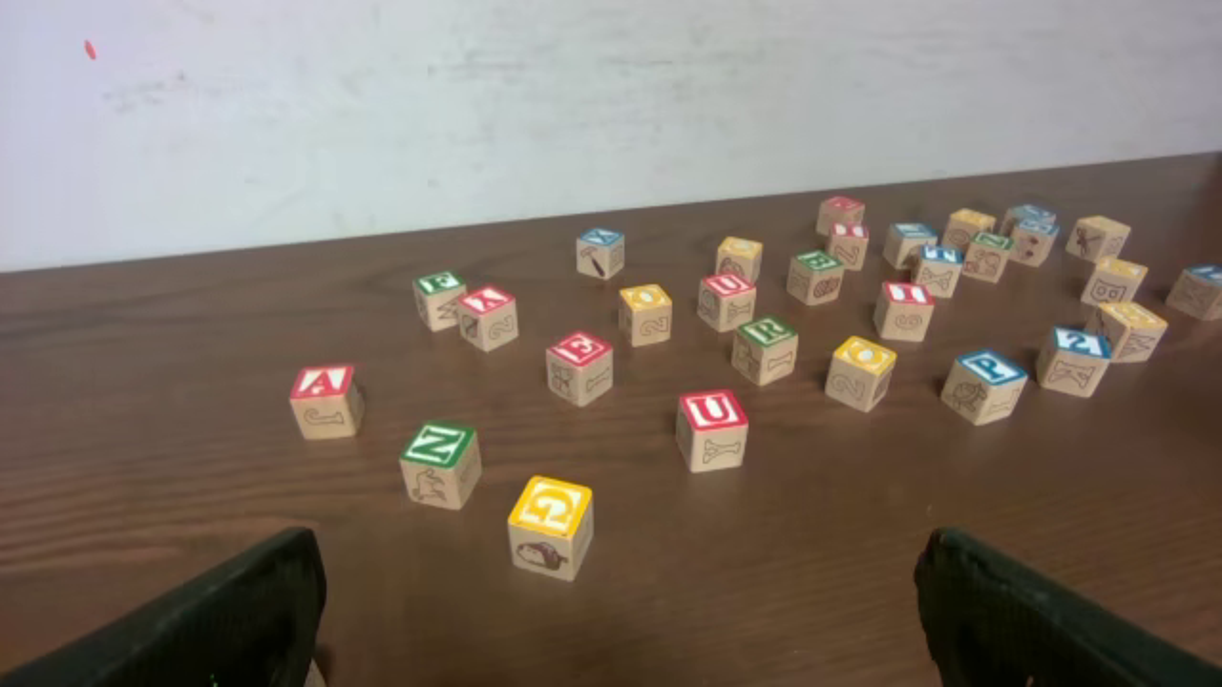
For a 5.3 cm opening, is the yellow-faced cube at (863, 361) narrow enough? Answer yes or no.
yes
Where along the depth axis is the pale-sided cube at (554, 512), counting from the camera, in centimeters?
~27.2 cm
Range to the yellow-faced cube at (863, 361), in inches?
~14.4 in
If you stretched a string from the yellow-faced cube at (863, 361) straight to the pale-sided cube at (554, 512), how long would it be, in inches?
~8.2 in
